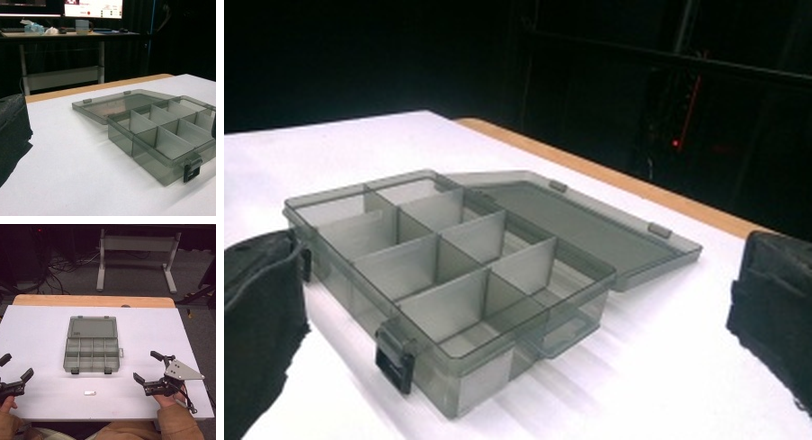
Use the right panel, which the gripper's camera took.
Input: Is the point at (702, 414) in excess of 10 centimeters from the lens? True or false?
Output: true
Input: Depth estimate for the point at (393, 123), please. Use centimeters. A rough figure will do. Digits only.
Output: 65
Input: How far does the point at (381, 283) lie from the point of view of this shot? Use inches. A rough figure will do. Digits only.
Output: 11
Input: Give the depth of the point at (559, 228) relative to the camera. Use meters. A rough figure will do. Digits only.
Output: 0.40
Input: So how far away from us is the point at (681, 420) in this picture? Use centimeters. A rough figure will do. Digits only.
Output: 24
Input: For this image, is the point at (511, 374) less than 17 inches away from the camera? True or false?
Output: true
